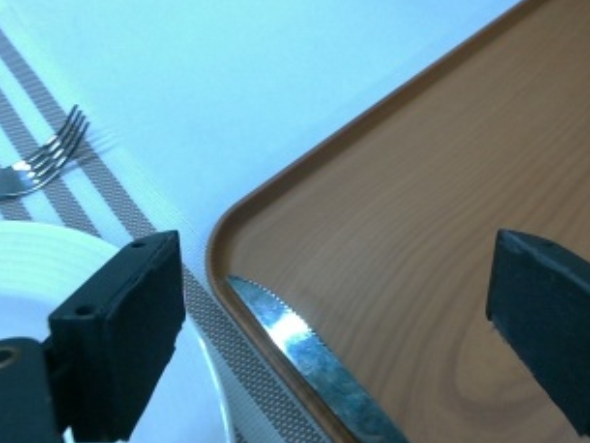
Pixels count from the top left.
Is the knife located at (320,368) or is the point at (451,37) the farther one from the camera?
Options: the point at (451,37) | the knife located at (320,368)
the point at (451,37)
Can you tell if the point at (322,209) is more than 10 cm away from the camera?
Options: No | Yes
Yes
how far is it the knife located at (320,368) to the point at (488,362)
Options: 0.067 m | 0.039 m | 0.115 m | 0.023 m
0.067 m
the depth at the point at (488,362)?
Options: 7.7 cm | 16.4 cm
16.4 cm
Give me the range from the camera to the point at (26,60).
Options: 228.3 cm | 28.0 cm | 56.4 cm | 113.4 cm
28.0 cm
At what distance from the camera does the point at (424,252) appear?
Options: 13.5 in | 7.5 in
7.5 in
